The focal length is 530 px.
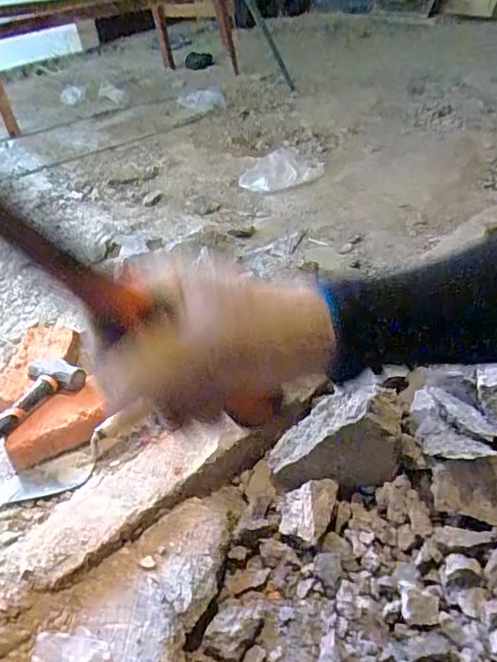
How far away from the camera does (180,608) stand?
2.172 feet

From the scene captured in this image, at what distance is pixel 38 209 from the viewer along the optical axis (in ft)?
5.800

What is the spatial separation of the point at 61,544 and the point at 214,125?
200.4 cm

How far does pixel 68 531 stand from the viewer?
2.366 feet

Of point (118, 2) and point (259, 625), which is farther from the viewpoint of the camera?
point (118, 2)

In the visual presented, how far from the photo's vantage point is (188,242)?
1.163m

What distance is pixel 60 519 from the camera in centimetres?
74.7

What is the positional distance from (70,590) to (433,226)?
3.807 feet

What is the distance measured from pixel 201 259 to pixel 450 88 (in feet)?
4.941

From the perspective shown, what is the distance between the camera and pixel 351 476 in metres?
0.777

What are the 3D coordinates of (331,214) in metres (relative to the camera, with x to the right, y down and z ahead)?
(0.231, -0.324, 1.479)

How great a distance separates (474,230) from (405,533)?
0.766 metres

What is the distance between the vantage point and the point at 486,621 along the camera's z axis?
2.080 feet

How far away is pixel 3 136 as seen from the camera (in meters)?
2.430

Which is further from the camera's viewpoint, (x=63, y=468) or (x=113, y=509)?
(x=63, y=468)

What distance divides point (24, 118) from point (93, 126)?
375 millimetres

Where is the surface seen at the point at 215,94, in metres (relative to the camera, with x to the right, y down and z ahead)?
(-0.161, -1.160, 2.601)

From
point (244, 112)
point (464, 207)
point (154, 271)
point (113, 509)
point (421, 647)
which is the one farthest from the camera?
point (244, 112)

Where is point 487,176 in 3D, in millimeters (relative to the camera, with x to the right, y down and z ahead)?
(712, -461, 1578)

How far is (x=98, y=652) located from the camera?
24.69 inches

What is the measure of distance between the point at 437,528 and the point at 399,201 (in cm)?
100.1

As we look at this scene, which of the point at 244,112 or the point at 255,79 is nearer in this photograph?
the point at 244,112

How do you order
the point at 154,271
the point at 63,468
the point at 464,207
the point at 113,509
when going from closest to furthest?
the point at 113,509, the point at 63,468, the point at 154,271, the point at 464,207
